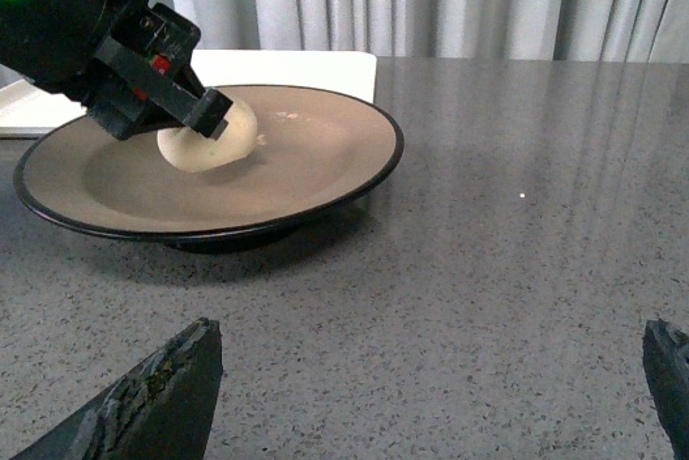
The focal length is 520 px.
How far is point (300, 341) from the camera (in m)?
0.235
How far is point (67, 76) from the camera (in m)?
0.234
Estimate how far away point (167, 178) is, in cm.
34.0
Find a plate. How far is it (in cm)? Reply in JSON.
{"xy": [315, 153], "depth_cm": 36.2}
